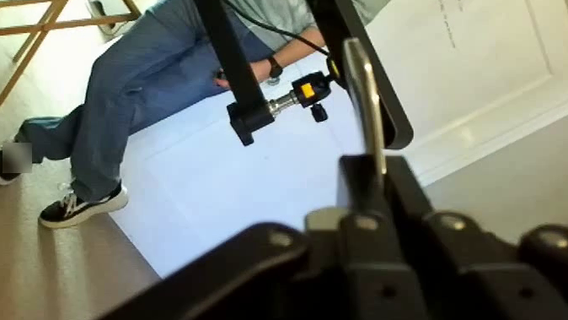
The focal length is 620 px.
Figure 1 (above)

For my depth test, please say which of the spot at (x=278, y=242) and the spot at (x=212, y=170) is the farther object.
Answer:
spot at (x=212, y=170)
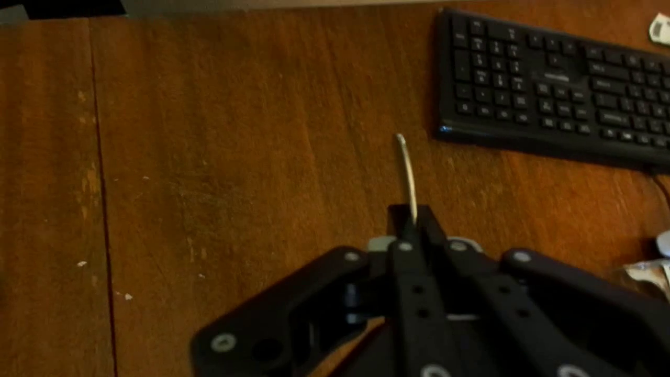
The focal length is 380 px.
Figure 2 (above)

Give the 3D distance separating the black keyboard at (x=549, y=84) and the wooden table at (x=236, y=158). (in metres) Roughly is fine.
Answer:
0.3
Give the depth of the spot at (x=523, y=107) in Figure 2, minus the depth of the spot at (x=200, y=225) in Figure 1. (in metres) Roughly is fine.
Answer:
-2.4
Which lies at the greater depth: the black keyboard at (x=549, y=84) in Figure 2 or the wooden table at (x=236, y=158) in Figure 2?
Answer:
black keyboard
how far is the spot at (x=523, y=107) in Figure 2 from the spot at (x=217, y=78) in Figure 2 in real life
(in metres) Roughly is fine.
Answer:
0.3
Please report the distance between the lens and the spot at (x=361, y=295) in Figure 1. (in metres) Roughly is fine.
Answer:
0.1
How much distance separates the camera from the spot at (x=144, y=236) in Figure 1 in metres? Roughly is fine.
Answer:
2.7
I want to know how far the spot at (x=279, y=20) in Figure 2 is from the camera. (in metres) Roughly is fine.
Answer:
0.4
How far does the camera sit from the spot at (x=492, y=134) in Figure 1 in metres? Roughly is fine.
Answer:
2.6
